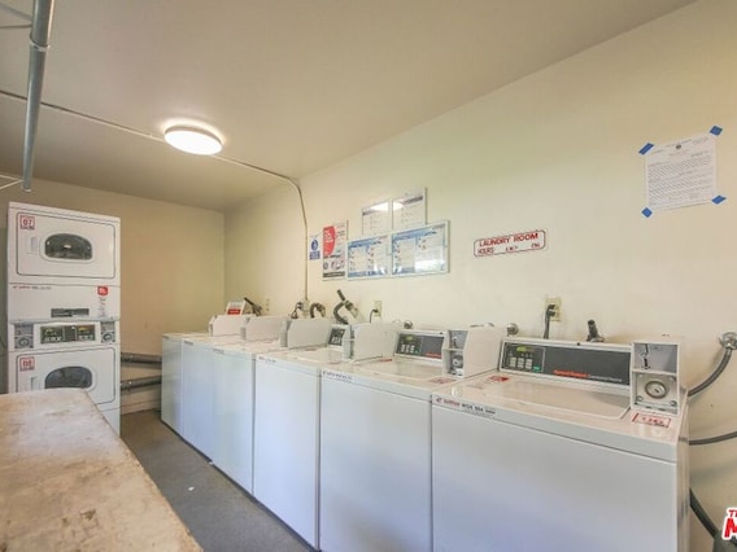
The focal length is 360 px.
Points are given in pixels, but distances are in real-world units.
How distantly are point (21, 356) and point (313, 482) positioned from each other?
2.56 metres

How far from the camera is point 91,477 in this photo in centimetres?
84

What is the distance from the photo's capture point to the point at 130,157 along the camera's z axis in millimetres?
3046

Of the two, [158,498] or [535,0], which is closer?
[158,498]

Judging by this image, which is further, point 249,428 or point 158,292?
point 158,292

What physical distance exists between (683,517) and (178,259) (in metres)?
4.85

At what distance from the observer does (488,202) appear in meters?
2.09

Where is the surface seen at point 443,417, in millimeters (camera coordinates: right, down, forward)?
(277, 526, 1321)

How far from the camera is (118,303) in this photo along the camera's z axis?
3186 mm

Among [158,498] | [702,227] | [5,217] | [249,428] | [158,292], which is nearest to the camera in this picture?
[158,498]

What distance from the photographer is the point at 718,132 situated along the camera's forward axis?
4.60 ft

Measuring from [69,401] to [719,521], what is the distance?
8.56 ft

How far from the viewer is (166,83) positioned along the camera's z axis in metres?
2.00

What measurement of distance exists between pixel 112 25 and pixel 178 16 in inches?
12.7

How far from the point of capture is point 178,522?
2.16 ft

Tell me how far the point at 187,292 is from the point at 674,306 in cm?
471

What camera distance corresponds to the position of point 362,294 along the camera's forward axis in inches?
113

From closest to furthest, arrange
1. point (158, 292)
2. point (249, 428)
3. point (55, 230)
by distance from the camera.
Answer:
point (249, 428)
point (55, 230)
point (158, 292)

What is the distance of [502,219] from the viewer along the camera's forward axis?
202 cm

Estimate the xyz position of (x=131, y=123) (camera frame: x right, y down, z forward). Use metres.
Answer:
(-1.62, -1.04, 2.45)

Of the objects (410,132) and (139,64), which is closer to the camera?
(139,64)

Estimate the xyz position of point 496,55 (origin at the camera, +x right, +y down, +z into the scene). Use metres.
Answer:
(0.64, -1.10, 1.78)

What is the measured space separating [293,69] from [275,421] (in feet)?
6.43
